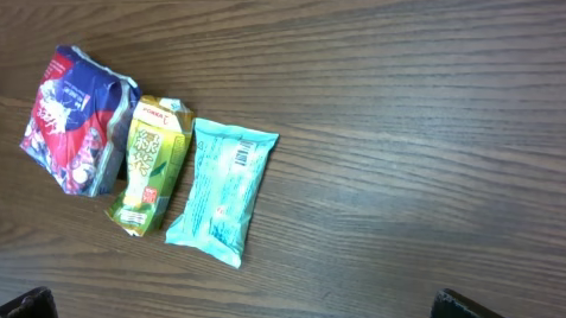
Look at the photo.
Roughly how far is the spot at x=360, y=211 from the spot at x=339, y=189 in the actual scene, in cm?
2.6 cm

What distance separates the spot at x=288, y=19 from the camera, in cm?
38.2 cm

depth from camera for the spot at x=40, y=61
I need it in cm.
46.8 cm

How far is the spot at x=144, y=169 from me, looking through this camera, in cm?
36.0 cm

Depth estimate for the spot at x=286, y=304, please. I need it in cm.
35.8 cm

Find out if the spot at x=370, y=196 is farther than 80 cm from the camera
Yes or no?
no

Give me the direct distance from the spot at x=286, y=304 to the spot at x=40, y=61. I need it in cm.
42.6 cm

